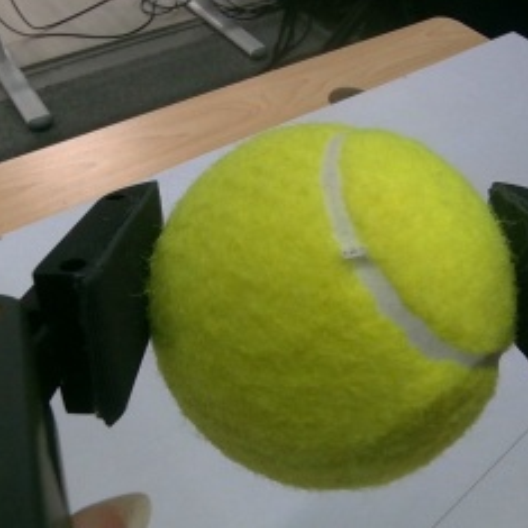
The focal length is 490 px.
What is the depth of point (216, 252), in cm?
8.0
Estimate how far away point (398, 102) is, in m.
0.471
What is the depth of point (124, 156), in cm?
42.3
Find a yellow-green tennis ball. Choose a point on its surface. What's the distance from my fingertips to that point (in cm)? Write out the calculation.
Where the fingertips would meet: at (313, 237), depth ≈ 10.8 cm
Yellow-green tennis ball: at (333, 297), depth ≈ 7.2 cm
Ahead = object depth - fingertip depth = 7.2 - 10.8 = -3.6 cm
Right of the fingertips ≈ 0.1 cm
Down from the fingertips ≈ 1.0 cm
Distance = √(ahead² + right² + down²) = √((-3.6)² + 0.1² + 1.0²) = 3.7 cm
